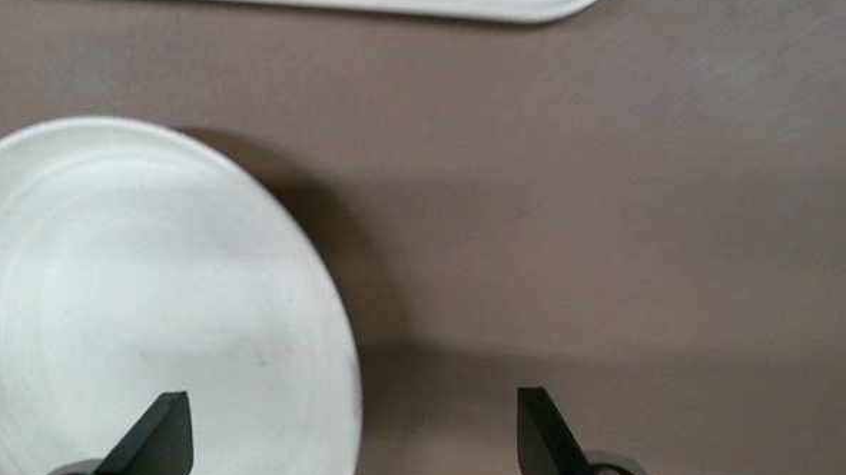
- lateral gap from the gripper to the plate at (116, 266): 4.0 inches to the left.
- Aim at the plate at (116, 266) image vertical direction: Up.
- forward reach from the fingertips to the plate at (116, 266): 2.6 inches.
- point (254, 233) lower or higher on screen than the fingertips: Higher.
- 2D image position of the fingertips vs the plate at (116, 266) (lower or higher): Lower.
